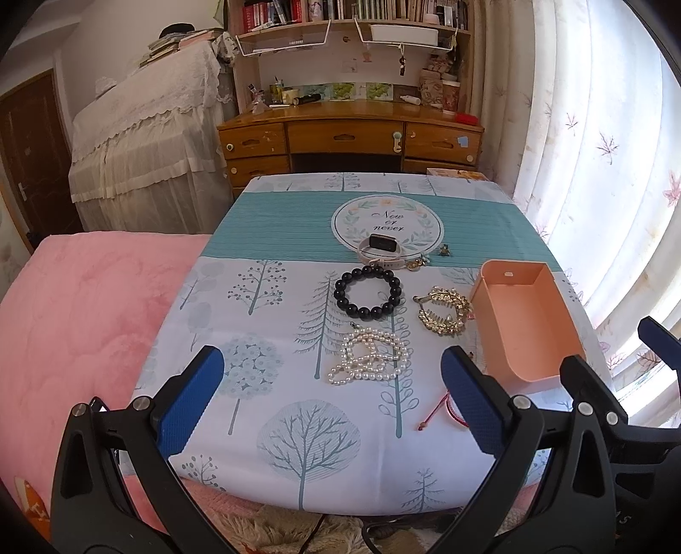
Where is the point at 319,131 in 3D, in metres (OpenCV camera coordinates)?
(-0.055, -0.569, 0.988)

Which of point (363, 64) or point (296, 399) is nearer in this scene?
point (296, 399)

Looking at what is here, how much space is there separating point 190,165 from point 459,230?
115.8cm

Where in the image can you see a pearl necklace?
[370,356]

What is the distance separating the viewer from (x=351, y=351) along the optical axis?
283 millimetres

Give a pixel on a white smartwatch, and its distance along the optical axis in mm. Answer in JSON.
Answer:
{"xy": [381, 249], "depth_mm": 407}

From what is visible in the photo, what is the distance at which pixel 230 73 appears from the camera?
40.07 inches

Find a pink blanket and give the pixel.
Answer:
(85,307)

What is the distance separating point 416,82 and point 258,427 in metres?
1.634

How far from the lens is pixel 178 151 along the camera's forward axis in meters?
0.991

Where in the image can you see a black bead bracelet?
(368,293)

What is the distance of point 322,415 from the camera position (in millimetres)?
231

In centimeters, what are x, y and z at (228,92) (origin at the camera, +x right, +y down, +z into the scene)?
(-54.8, -92.1, 107.1)

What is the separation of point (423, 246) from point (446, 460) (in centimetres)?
31.8

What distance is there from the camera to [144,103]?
93.9 cm

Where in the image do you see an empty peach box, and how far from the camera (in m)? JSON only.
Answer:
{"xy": [526, 324], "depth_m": 0.280}

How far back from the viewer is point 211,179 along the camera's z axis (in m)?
1.161

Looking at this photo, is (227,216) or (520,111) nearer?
(227,216)

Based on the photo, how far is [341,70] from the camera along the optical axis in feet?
3.915

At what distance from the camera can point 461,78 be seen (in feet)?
3.198

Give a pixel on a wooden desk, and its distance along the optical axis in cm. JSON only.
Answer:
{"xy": [349, 137], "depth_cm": 98.8}

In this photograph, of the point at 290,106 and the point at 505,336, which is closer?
the point at 505,336

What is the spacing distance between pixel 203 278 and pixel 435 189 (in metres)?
0.515
